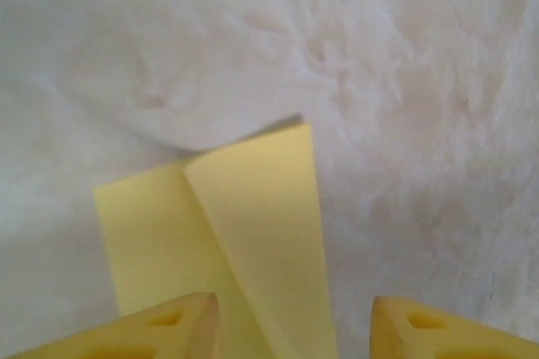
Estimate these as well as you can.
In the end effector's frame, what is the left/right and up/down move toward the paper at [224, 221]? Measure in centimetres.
left: 2.7 cm; down: 4.1 cm

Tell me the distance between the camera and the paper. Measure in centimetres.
19.1 cm

